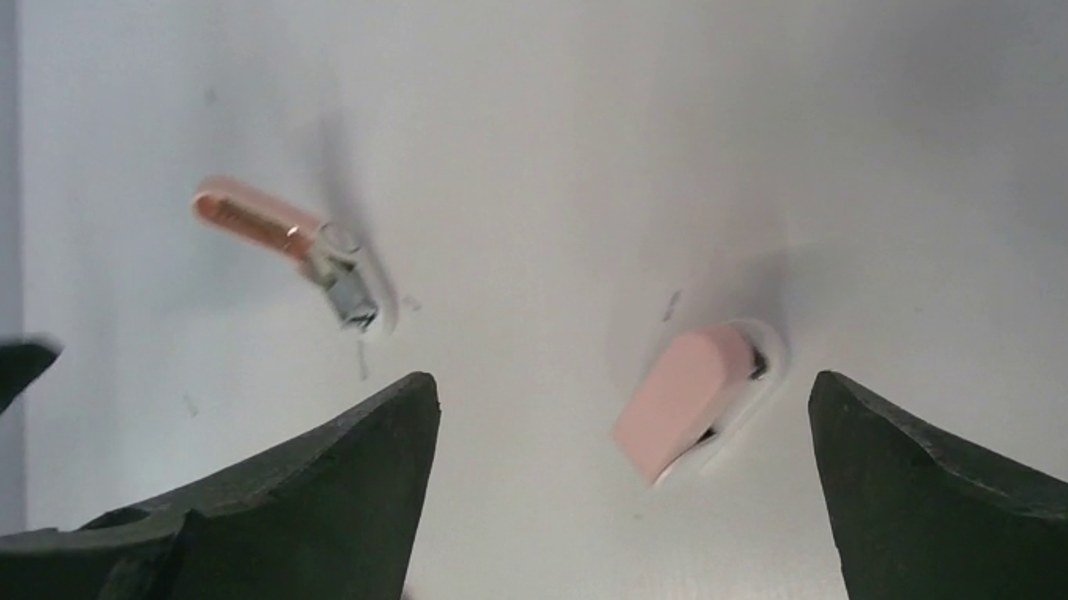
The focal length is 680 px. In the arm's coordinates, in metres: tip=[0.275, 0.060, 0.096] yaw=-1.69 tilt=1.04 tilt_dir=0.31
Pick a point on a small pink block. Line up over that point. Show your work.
Small pink block: at (697, 378)
Spot straight below the gripper: (743, 366)
Offset right in the picture ≈ -0.013 m
Offset up in the picture ≈ -0.004 m
Picture right, in the arm's axes = (cos(yaw), sin(yaw)) = (cos(-1.69), sin(-1.69)) = (-0.119, -0.993)
Picture up, in the arm's axes = (-sin(yaw), cos(yaw)) = (0.993, -0.119)
Move = offset right × picture right + offset up × picture up = -0.013 × (-0.119, -0.993) + (-0.004) × (0.993, -0.119) = (-0.002, 0.013) m
Target = tip + move = (0.275, 0.060) + (-0.002, 0.013) = (0.273, 0.073) m
Distance to move = √((-0.002)² + 0.013²) = 0.013 m
Lined up before the move (within 0.02 m)? 0.013 < 0.02, so yes
